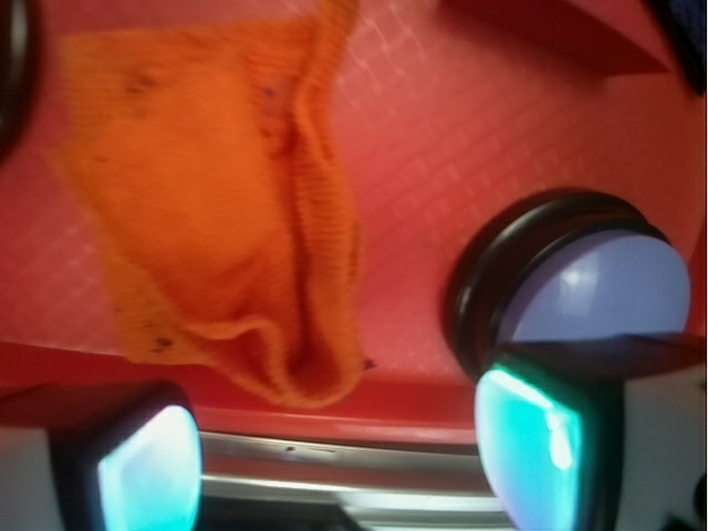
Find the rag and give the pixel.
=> x=221, y=198
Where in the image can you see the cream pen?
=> This image doesn't seem to have a cream pen in it.
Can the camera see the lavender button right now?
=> yes
